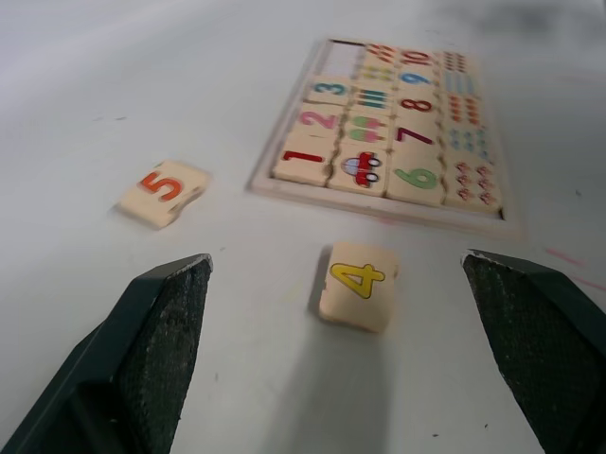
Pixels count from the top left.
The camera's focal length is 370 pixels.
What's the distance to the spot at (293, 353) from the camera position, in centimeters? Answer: Its depth is about 12.6 centimeters.
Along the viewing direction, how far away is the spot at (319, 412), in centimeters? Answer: Roughly 11.4 centimeters from the viewpoint.
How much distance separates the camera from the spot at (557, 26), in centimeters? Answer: 36.1 centimeters or so.
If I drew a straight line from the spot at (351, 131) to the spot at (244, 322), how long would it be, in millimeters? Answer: Roughly 127 millimeters in a straight line.
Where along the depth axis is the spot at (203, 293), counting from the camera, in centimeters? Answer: The camera is 9.5 centimeters from the spot at (203, 293).
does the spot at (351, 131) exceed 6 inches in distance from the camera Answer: Yes
